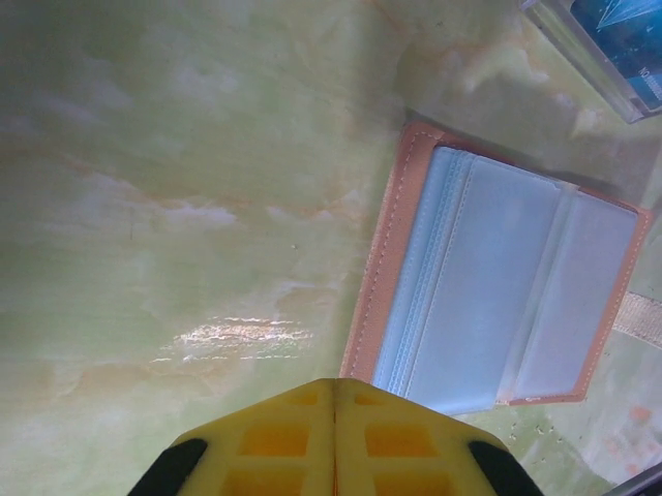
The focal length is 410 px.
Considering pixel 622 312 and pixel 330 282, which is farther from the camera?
pixel 622 312

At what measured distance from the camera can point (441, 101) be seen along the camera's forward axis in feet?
0.432

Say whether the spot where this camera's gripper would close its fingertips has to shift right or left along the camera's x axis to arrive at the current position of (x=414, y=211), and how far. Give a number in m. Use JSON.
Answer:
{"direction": "right", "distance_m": 0.025}

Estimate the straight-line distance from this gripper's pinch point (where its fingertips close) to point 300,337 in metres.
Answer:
0.034

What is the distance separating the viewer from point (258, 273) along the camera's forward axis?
11.4 centimetres

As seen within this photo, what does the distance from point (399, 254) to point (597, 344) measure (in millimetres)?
145

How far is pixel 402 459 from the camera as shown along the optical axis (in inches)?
2.36

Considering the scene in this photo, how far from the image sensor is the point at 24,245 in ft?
0.275

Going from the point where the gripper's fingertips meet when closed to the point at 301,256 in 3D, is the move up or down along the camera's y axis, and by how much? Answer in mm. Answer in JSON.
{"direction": "up", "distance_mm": 27}

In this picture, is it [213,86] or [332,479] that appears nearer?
[332,479]

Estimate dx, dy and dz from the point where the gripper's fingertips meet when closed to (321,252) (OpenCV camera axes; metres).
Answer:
(-0.004, -0.028, 0.028)

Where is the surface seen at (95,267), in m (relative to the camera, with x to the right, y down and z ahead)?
(-0.054, 0.004, 0.092)

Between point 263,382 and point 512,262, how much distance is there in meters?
0.099

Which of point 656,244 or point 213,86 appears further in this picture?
point 656,244

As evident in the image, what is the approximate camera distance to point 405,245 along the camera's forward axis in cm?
13.0

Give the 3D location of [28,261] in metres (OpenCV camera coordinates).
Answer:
(-0.064, 0.003, 0.085)

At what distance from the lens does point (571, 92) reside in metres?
0.167

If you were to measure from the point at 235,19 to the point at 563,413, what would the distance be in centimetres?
27.7

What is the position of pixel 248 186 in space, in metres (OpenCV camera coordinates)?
(-0.021, -0.016, 0.106)

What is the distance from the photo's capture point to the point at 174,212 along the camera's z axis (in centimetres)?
9.8

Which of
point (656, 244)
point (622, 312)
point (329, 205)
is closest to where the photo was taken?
point (329, 205)

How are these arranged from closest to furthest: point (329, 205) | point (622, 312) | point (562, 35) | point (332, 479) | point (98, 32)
point (332, 479) → point (98, 32) → point (329, 205) → point (562, 35) → point (622, 312)

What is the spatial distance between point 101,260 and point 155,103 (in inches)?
1.48

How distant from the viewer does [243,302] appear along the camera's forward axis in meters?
0.114

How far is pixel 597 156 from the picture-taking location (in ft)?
0.624

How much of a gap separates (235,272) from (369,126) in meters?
0.057

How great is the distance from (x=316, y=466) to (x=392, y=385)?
89 mm
